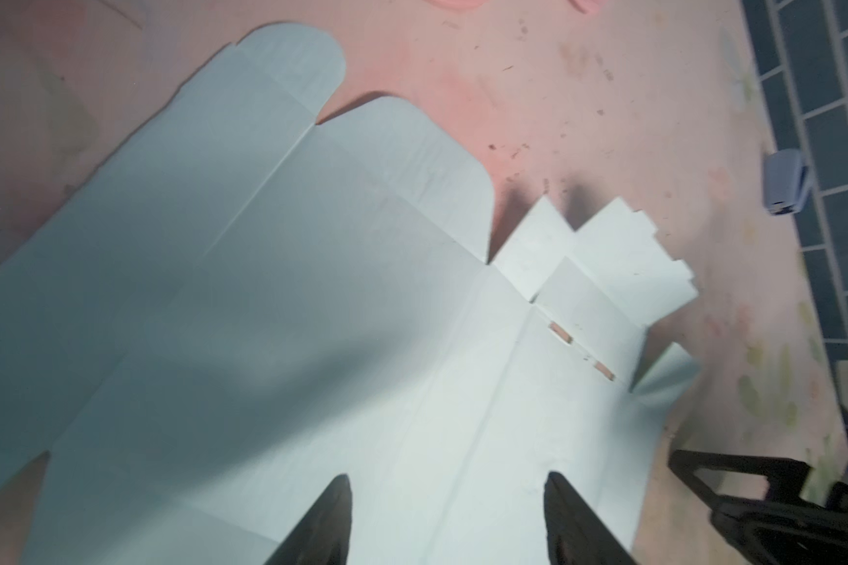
**Range to the small blue stapler?**
roughly 346 mm

**Before I do anything, I need to know how wide the small blue stapler is.**
roughly 56 mm

